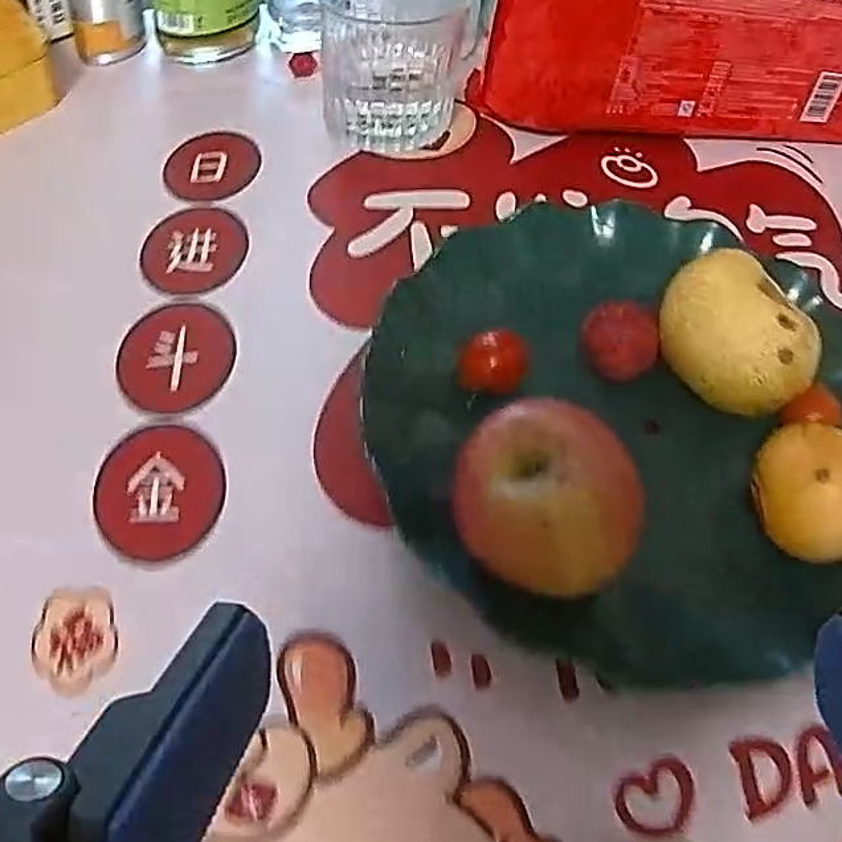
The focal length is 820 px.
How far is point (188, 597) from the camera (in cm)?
27.3
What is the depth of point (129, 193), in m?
0.390
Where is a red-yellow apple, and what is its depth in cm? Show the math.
Pixel: (548, 495)
Endpoints: (464, 442), (632, 554)
Span in the image = √((632 − 464)² + (554 − 442)²) = 202 px
Actual span ≈ 6.7 cm
Depth = focal length × actual span / span in the image = 820 × 6.7 / 202 = 27.2 cm
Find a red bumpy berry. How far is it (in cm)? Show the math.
Pixel: (621, 340)
Endpoints: (615, 300), (623, 382)
Span in the image = √((623 − 615)² + (382 − 300)²) = 82 px
Actual span ≈ 3.5 cm
Depth = focal length × actual span / span in the image = 820 × 3.5 / 82 = 35.0 cm
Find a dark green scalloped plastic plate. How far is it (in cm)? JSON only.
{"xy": [678, 632], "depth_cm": 28.5}
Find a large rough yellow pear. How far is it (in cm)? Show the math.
Pixel: (738, 330)
Endpoints: (676, 272), (791, 401)
Span in the image = √((791 − 676)² + (401 − 272)²) = 173 px
Actual span ≈ 7.1 cm
Depth = focal length × actual span / span in the image = 820 × 7.1 / 173 = 33.7 cm
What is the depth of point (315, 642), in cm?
27.2
